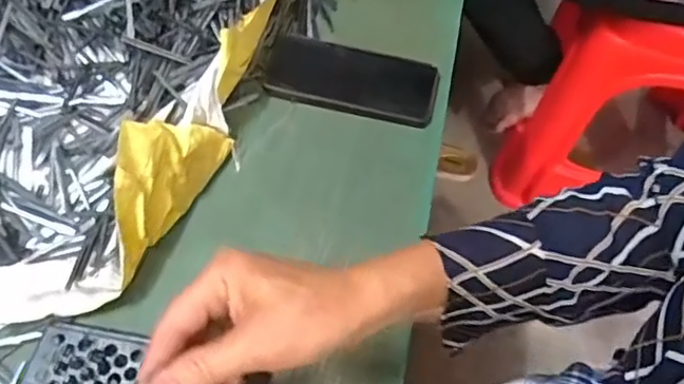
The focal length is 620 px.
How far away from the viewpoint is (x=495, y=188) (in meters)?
1.233

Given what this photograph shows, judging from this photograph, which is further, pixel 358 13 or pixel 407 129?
pixel 358 13

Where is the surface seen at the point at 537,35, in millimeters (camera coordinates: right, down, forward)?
(327, -262, 1030)

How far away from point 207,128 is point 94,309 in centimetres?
17.5

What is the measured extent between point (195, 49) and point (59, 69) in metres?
0.130

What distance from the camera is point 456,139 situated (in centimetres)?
133.7

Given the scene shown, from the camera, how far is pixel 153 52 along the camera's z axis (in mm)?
592

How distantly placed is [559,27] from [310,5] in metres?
0.530

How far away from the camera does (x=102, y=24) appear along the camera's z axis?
1.967 ft

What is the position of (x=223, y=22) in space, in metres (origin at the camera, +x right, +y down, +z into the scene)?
(-0.121, -0.173, 0.630)

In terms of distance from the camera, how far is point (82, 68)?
0.598 meters

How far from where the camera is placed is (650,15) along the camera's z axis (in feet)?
2.965

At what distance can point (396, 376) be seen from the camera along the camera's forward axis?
1.506 feet

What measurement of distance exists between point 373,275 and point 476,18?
30.57 inches

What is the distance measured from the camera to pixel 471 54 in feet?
4.170

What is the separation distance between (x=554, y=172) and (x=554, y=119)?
0.115m

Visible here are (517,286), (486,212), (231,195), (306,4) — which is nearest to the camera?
(517,286)

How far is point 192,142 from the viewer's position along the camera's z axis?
0.515 m

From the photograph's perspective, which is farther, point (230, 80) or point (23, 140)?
point (230, 80)

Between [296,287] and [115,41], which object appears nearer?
[296,287]

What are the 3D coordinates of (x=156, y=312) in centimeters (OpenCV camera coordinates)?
(-14.7, 9.6, 49.1)

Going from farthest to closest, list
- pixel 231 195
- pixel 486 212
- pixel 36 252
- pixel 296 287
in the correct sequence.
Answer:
pixel 486 212 > pixel 231 195 > pixel 36 252 > pixel 296 287

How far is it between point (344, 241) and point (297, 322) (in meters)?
0.240
